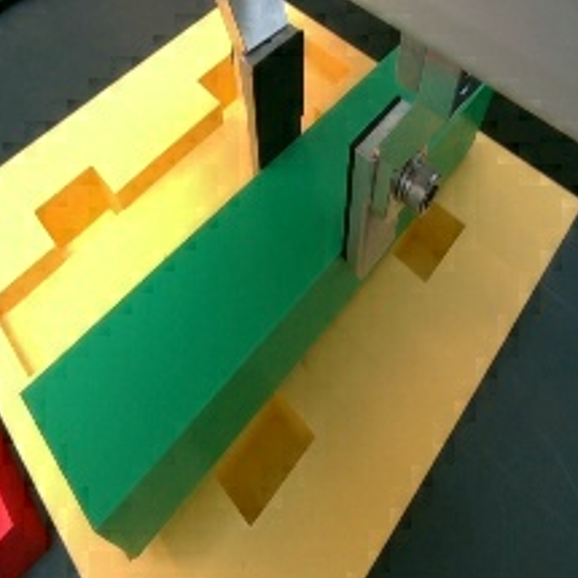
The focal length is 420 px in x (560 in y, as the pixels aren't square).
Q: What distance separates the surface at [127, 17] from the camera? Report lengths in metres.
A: Somewhere near 0.373 metres.
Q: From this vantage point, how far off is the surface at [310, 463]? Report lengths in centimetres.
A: Estimated at 14.9 centimetres.
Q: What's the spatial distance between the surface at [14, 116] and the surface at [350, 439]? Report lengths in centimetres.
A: Around 32.1 centimetres.
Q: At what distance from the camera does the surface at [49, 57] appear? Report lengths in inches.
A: That's 13.9 inches.
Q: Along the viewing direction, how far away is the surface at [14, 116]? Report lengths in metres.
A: About 0.323 metres from the camera.
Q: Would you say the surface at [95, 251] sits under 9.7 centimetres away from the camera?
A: No
